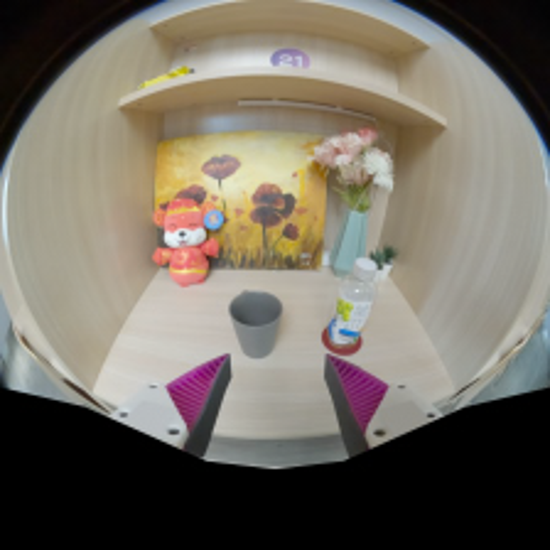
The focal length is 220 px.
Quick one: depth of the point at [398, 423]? ~2.4 in
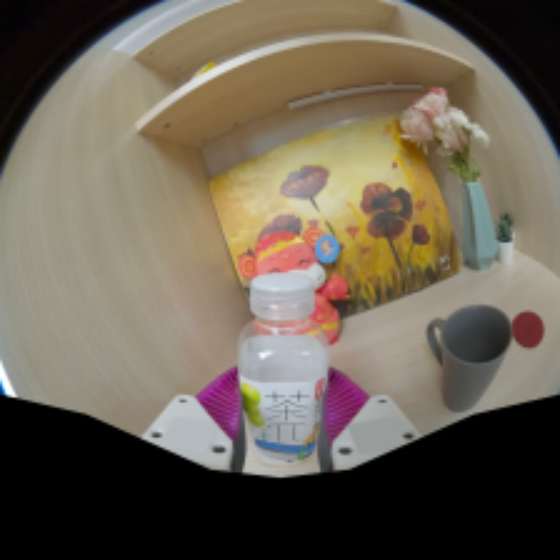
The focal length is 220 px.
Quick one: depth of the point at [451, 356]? ~5.3 in
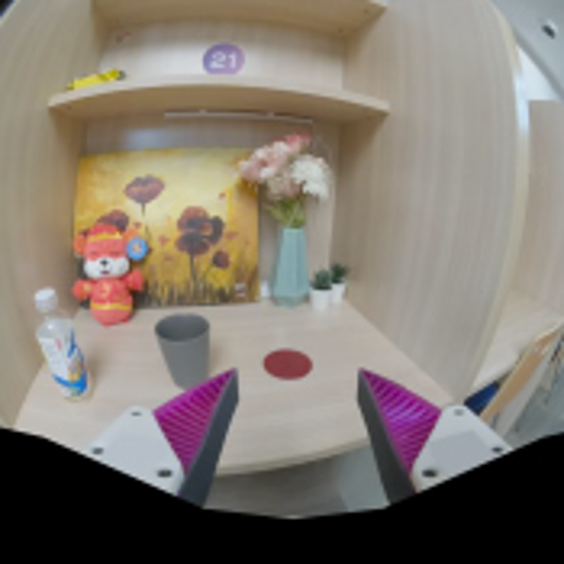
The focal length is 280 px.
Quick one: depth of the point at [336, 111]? ~22.5 in
